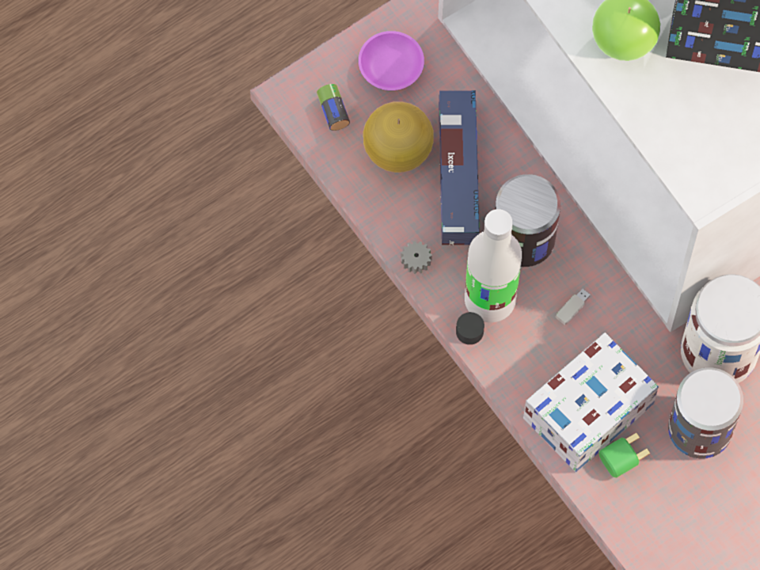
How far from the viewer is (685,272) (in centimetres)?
322.2

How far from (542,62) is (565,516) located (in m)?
0.891

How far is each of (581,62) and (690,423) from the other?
1.381ft

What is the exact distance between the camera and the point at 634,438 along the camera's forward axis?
3328 millimetres

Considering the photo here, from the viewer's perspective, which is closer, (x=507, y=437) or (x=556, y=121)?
(x=556, y=121)

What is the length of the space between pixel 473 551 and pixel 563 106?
35.01 inches

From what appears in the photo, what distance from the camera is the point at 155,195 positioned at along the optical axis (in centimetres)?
434.5

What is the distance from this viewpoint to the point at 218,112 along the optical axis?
439.5 cm

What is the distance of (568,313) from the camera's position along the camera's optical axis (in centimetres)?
339.0

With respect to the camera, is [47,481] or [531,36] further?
[47,481]

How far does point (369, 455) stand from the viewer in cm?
419.7

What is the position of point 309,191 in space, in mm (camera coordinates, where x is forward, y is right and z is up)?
(4348, -105, 138)

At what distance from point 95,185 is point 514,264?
123.6 centimetres

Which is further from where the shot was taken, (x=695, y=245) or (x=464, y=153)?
(x=464, y=153)

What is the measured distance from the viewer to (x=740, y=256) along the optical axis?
3.292 m

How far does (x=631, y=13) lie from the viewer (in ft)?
10.239

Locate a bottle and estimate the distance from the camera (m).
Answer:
(493, 269), 3.255 m

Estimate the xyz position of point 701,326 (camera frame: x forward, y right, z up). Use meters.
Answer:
(3.248, 0.357, -0.046)

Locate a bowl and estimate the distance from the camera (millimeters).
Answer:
(391, 60), 3513 millimeters
